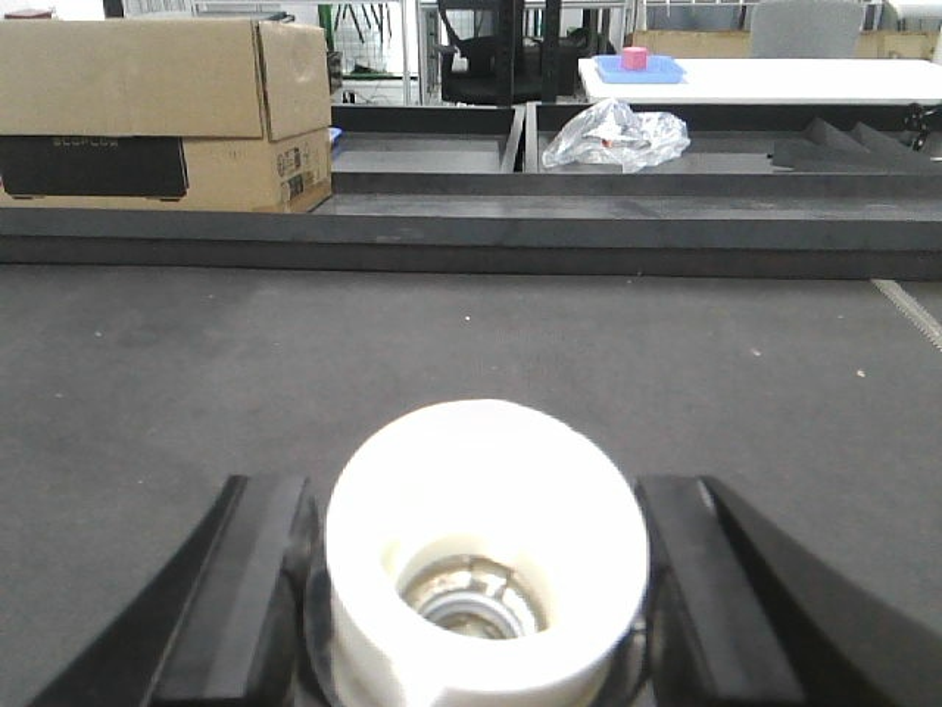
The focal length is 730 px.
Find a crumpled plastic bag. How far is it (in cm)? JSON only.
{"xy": [617, 133], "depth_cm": 150.3}
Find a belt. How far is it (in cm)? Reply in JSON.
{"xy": [222, 370], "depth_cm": 72.8}
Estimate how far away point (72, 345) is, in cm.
77.3
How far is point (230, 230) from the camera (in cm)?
89.4
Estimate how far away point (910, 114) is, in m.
1.718
